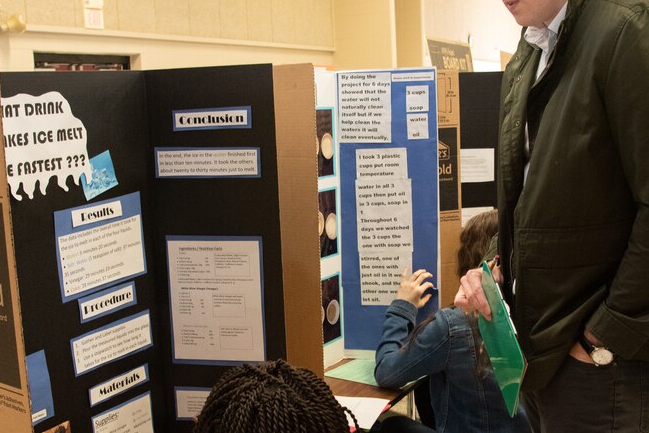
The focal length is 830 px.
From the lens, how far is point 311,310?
201cm

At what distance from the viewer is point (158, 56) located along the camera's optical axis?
6723 mm

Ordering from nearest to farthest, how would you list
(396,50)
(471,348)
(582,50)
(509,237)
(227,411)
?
1. (227,411)
2. (582,50)
3. (509,237)
4. (471,348)
5. (396,50)

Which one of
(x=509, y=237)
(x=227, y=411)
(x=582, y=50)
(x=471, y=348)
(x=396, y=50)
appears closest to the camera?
(x=227, y=411)

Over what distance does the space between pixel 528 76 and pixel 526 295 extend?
479 mm

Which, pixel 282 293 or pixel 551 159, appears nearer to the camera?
pixel 551 159

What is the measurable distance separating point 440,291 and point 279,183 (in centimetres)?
93

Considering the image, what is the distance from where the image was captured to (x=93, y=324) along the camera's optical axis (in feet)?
5.95

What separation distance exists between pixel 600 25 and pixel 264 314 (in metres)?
0.96

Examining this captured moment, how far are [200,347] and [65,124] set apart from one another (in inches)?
24.3

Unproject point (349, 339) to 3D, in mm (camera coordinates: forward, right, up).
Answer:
(2797, 85, -417)

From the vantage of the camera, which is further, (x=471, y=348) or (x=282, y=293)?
(x=471, y=348)

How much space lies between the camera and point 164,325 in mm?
2008

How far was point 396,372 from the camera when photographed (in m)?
2.39

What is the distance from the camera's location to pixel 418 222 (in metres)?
2.70

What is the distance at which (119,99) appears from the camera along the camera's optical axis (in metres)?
1.90

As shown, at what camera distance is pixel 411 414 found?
11.6 feet

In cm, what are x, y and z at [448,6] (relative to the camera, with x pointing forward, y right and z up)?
(1177, 175, 297)

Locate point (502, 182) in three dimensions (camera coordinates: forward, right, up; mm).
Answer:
(1845, 396, 75)

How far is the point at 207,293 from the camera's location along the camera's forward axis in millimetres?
1970

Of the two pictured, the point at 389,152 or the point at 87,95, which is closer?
the point at 87,95

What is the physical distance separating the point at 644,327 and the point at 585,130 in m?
0.39

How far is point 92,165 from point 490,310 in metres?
0.93
